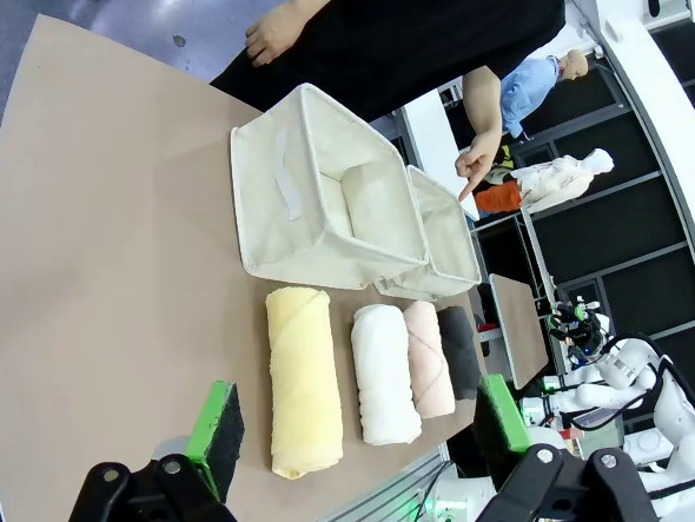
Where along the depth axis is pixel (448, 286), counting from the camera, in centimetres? 85.6 cm
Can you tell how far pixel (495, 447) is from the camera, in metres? 0.111 m
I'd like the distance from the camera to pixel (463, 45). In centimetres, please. 69.6 cm
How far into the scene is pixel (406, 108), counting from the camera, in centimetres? 133.0 cm
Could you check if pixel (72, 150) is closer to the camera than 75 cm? yes
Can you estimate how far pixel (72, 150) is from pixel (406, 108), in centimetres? 114.8 cm
